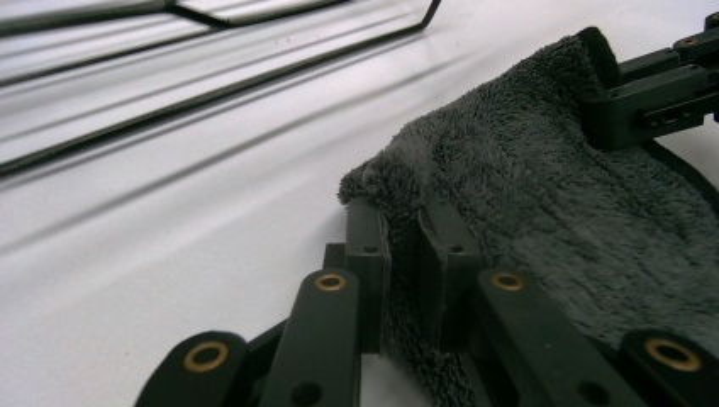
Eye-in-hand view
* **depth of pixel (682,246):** 0.130 m.
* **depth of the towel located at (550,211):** 0.123 m.
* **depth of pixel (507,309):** 0.060 m.
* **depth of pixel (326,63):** 0.173 m.
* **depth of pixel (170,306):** 0.111 m.
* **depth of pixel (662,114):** 0.133 m.
